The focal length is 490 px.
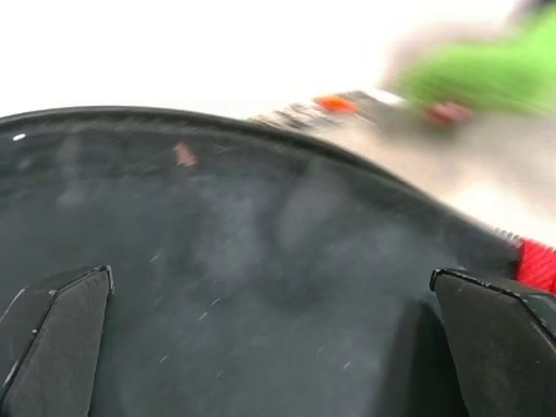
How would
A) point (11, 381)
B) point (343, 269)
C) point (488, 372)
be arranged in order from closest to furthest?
1. point (11, 381)
2. point (488, 372)
3. point (343, 269)

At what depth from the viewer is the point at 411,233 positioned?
12.8 cm

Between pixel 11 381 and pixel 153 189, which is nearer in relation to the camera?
pixel 11 381

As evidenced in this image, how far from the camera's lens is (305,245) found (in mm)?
124

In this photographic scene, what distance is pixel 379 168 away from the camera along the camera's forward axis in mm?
142

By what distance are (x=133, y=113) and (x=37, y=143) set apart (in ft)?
0.10

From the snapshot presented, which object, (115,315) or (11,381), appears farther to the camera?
(115,315)

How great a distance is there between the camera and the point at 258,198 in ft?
0.44

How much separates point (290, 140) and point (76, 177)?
6.2 centimetres

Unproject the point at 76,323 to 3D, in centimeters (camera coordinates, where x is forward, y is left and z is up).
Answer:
(7.9, 3.4, -1.9)

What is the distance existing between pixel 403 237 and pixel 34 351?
3.63 inches

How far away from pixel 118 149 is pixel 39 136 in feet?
0.08

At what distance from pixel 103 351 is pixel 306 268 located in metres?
0.05

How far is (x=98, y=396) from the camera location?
0.305 ft

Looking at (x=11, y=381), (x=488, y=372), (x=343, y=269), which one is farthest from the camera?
(x=343, y=269)

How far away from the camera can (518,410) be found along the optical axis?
0.07m

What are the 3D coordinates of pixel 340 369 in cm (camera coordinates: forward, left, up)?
(10.2, -1.3, -3.4)

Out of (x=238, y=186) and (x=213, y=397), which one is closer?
(x=213, y=397)

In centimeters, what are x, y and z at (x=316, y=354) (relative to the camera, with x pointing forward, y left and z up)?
(10.4, -0.8, -3.1)

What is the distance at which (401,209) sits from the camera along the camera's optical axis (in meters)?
0.13

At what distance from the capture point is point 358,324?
109 mm

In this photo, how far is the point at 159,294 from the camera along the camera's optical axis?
110mm

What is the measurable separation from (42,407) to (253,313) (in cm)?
5.4
